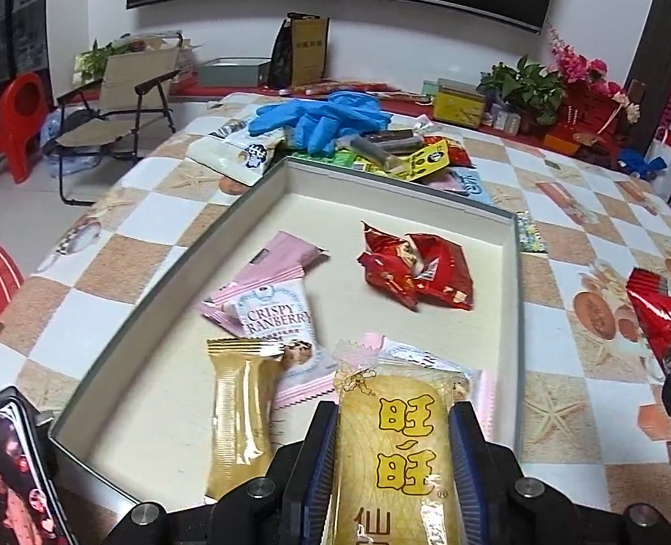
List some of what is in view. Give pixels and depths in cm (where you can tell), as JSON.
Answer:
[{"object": "phone", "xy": [11, 518]}, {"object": "gold bar packet", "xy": [237, 423], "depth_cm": 16.3}, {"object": "shallow tray", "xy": [514, 288], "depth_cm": 24.6}, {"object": "yellow rice-cracker packet", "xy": [391, 493], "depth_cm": 9.2}]

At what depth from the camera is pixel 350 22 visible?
4.586 feet

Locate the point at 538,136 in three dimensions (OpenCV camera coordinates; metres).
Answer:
(0.734, -0.531, 1.260)

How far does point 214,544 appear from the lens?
0.195ft

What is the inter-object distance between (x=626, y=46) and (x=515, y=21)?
0.51m

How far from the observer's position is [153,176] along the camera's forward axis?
36.3 centimetres

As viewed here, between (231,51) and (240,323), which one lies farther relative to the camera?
(231,51)

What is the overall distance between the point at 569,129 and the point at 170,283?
148.2cm

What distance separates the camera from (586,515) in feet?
0.19

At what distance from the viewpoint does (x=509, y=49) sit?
1.28m

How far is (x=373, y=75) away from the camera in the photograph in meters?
1.52

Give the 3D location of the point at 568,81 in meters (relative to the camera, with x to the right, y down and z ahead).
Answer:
(0.824, -0.747, 1.143)

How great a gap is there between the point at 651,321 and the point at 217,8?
1.95 meters

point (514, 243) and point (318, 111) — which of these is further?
point (318, 111)

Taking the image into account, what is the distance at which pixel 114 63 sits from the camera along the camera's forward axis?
1301mm

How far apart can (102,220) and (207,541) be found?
32.1 cm

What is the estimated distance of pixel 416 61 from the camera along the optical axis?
143.8 centimetres

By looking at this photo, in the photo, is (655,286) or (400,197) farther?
(400,197)
